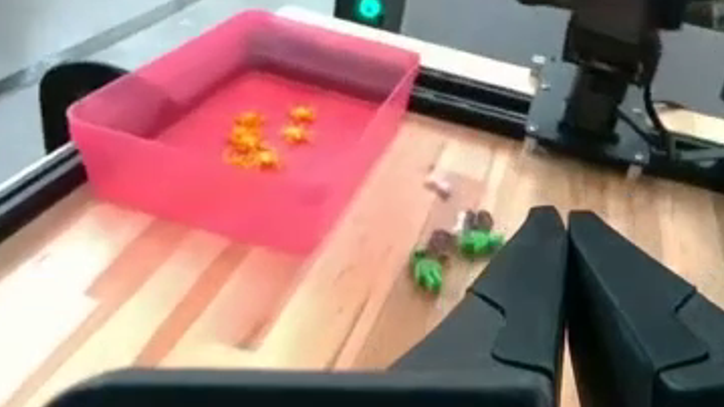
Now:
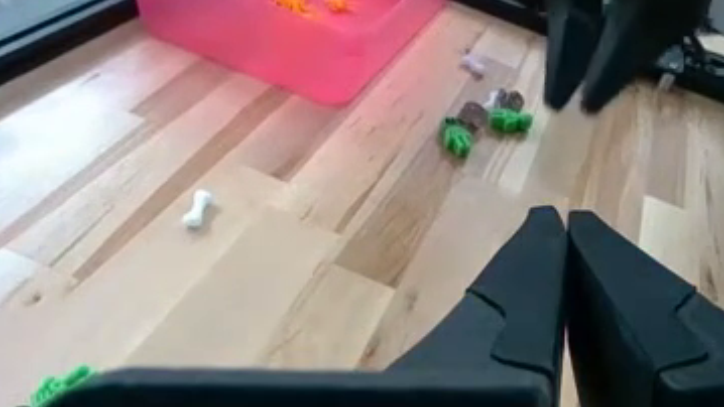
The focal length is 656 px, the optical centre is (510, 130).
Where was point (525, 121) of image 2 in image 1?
[496, 242]
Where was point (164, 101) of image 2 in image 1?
[119, 276]
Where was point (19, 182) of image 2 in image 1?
out of view
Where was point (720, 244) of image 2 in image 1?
hidden
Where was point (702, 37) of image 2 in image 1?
[665, 116]
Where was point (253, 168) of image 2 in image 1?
[217, 342]
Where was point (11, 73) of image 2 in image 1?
out of view
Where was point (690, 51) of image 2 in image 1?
[654, 136]
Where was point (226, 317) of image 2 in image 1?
out of view
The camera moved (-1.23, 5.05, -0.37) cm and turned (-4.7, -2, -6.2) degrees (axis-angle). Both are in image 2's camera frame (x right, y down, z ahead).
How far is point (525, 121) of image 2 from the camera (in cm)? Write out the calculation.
In image 1: (496, 242)
Lens distortion: small
With the camera's turn undone = (496, 242) rotated by (4.7, 2, 6.2) degrees = (510, 186)
Shift in y = 186 - 121 = 65 px
Pixels from centre = 186 - 130 = 56 px
Depth = (focal length * move down - pixels from centre * move ahead) / shift = (656 * 5.05 - 56 * (-0.37)) / 65 = (3312.8 - (-20.72)) / 65 = 3333.52 / 65 = 51.3 cm
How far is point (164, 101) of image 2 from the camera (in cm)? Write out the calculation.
In image 1: (119, 276)
Lens distortion: small
With the camera's turn undone = (119, 276) rotated by (4.7, 2, 6.2) degrees = (144, 178)
Shift in y = 178 - 101 = 77 px
Pixels from centre = 178 - 130 = 48 px
Depth = (focal length * move down - pixels from centre * move ahead) / shift = (656 * 5.05 - 48 * (-0.37)) / 77 = (3312.8 - (-17.76)) / 77 = 3330.56 / 77 = 43.3 cm
